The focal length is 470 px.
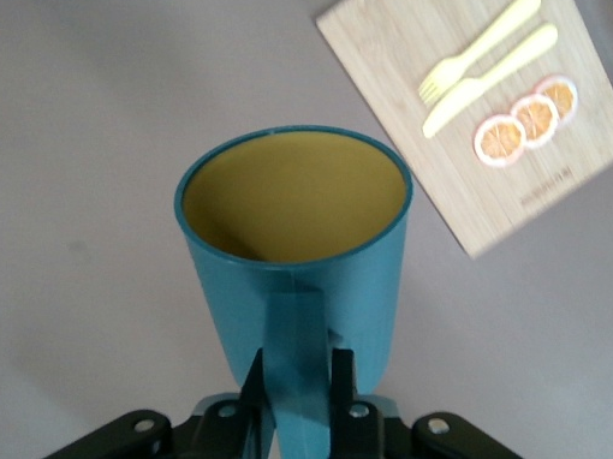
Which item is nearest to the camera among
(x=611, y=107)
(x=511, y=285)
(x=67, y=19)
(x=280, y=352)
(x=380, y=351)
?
(x=280, y=352)

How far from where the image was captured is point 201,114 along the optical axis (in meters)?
0.499

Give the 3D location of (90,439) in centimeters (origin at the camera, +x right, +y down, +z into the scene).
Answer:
(-4.9, 4.8, 11.1)

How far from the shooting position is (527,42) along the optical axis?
473 millimetres

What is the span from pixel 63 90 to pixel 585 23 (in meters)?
0.561

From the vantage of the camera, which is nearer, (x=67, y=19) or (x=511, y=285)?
(x=67, y=19)

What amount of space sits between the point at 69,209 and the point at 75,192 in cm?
2.1

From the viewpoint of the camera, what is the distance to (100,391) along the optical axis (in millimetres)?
612

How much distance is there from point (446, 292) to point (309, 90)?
31.0 cm

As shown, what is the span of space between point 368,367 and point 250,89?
0.384 m

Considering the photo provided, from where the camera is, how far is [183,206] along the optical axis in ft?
0.519

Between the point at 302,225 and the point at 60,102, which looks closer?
the point at 302,225

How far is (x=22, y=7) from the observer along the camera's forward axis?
45.1 centimetres

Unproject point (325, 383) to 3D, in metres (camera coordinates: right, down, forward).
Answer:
(0.005, 0.042, 0.128)

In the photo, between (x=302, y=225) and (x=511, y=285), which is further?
(x=511, y=285)

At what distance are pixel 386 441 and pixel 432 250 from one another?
484 mm

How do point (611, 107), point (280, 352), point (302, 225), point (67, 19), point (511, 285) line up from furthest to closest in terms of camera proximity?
point (511, 285) → point (611, 107) → point (67, 19) → point (302, 225) → point (280, 352)

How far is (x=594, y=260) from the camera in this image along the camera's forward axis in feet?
1.967

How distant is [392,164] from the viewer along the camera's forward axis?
0.529 ft

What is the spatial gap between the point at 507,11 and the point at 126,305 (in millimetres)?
538

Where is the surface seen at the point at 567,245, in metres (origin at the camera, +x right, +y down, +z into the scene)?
(0.342, 0.021, 0.588)

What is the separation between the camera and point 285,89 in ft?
1.626

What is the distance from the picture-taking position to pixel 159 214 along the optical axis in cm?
53.5
